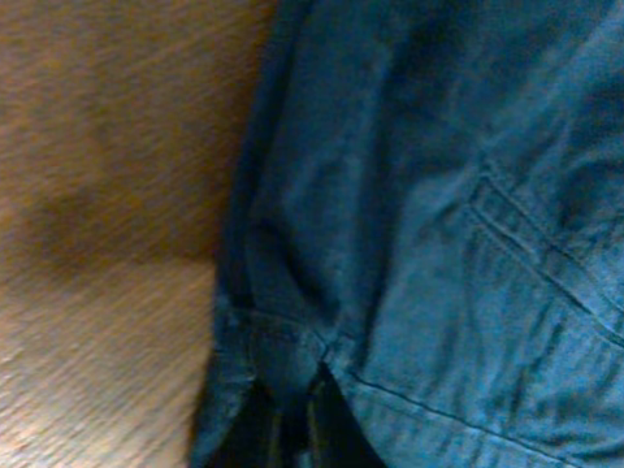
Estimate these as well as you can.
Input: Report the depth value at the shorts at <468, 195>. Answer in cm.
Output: 13.3
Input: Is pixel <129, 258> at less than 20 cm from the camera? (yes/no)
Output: Yes
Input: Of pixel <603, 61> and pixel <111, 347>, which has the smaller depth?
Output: pixel <111, 347>
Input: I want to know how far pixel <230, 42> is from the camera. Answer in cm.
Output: 10.5
